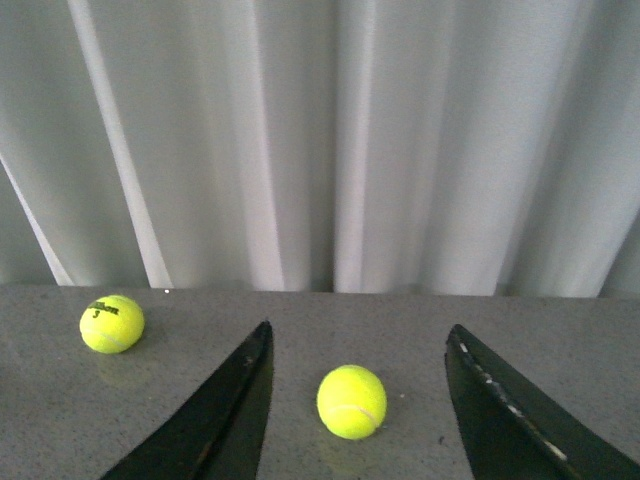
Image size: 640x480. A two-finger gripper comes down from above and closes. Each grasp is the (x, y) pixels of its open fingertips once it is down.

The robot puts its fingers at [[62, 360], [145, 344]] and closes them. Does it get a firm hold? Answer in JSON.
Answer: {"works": false, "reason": "misses"}

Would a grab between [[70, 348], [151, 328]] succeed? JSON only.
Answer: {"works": false, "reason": "slips"}

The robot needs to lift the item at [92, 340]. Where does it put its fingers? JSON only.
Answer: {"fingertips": [[81, 344], [142, 307]]}

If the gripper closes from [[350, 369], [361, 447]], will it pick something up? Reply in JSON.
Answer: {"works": true}

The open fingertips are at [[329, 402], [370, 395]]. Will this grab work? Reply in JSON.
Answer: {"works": false, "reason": "too_narrow"}

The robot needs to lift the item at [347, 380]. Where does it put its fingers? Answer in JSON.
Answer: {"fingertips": [[307, 400], [398, 409]]}

